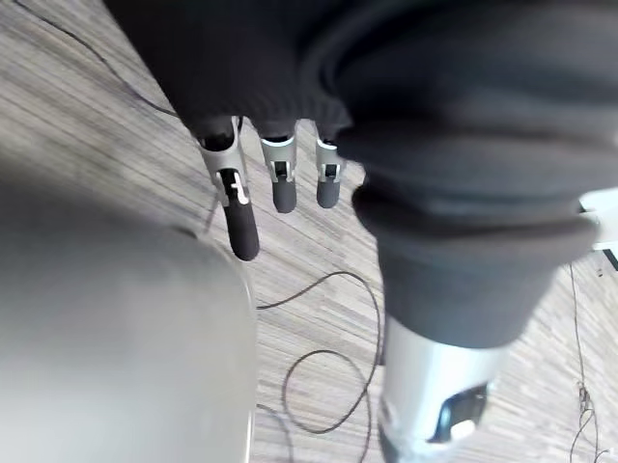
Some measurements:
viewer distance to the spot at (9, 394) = 14.1 cm
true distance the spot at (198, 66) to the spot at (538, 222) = 7.6 cm
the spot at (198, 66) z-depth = 6.5 cm
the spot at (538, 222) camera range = 5.2 cm
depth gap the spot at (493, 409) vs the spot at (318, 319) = 40.2 cm
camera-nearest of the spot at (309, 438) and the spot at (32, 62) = the spot at (32, 62)
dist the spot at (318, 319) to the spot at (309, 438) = 26.9 cm
